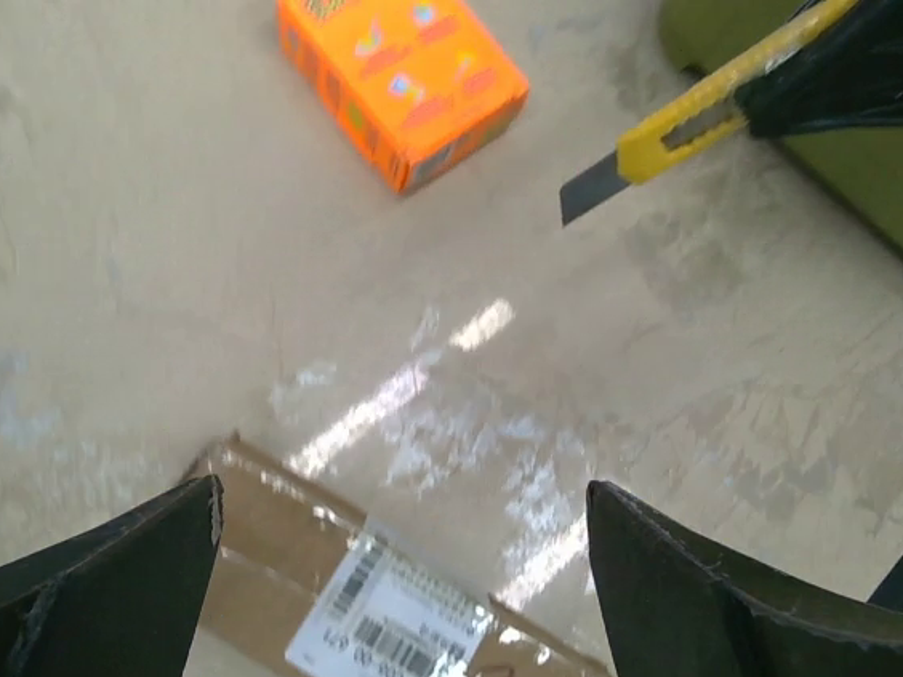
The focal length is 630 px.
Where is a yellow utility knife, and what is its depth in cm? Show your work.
Pixel: (705, 116)
Edge pixels: (693, 87), (726, 135)
Apparent size = √((726 − 693)² + (135 − 87)²) = 58 px
True size ≈ 2.0 cm
Distance from the camera = focal length × true size / apparent size = 630 × 2.0 / 58 = 21.7 cm
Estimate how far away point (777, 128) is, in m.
0.202
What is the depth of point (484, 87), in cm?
39.2
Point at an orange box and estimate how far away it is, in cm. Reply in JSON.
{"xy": [413, 76], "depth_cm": 38.4}
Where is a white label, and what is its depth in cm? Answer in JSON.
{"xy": [391, 639], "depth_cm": 28.5}
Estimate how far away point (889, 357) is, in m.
0.464
